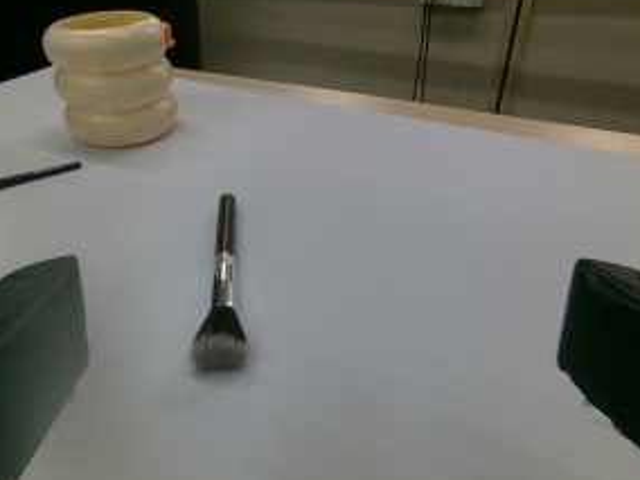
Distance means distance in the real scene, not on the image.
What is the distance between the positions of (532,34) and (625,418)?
4.984 ft

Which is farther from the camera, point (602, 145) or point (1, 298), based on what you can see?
point (602, 145)

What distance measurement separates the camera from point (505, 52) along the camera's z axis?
1.412 metres

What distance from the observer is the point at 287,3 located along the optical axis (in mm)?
1530

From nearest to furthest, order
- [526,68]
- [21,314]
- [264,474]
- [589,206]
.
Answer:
[21,314], [264,474], [589,206], [526,68]

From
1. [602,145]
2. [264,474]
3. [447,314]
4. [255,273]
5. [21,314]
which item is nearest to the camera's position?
[21,314]

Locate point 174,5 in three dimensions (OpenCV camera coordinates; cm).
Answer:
(-41.5, -66.8, 135.7)

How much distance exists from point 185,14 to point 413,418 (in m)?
1.491

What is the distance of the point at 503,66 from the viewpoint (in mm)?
1431

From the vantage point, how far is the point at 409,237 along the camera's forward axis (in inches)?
12.07

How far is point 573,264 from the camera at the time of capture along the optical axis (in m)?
0.285

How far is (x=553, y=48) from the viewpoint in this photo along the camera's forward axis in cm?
137.4

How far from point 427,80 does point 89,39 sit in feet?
4.258

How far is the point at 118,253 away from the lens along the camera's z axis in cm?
28.9

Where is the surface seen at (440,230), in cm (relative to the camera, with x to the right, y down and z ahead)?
(7.4, -0.6, 31.2)

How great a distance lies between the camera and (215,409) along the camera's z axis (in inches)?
7.88

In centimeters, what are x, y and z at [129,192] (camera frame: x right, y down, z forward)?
(-14.1, -3.5, 35.2)

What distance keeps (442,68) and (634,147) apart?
1103 millimetres

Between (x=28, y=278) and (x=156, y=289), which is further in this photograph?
(x=156, y=289)

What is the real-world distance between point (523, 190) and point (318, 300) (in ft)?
0.608

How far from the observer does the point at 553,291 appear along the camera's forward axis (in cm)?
26.6

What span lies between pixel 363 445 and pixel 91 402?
4.53 inches
